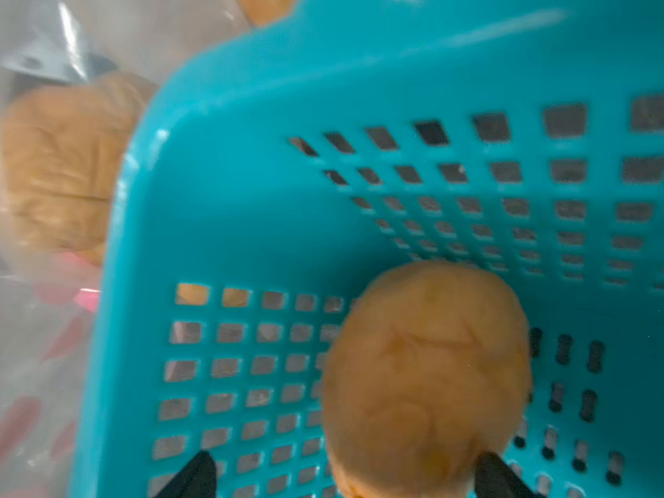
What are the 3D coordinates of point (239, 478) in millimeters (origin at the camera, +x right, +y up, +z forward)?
(-31, -74, 121)

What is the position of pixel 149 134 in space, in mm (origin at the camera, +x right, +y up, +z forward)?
(-44, 26, 91)

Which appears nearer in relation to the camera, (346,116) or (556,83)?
(556,83)

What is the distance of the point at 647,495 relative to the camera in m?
0.10

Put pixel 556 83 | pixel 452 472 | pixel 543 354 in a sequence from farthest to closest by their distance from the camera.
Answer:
pixel 543 354 → pixel 452 472 → pixel 556 83

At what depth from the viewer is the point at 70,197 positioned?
13.7 centimetres

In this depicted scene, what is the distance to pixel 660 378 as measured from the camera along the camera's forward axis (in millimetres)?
97

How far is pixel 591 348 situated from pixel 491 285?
0.04 m

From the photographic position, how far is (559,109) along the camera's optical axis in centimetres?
5.4

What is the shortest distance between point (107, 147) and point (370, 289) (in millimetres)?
110

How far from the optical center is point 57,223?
139 mm

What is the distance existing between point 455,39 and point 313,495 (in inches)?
6.07

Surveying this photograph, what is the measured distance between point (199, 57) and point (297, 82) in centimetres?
3.3

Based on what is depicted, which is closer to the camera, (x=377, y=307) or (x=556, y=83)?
(x=556, y=83)

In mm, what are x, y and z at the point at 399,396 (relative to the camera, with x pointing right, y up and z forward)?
(19, -39, 97)

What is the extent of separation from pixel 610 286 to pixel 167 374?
131mm

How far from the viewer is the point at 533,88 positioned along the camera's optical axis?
5.0 centimetres

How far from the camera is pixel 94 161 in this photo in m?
0.14

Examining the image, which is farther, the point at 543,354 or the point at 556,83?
the point at 543,354

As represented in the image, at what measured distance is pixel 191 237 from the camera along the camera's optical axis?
0.341ft

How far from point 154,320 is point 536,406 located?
4.94 inches

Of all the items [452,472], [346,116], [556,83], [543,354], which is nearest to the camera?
[556,83]

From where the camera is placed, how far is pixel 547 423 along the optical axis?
113mm
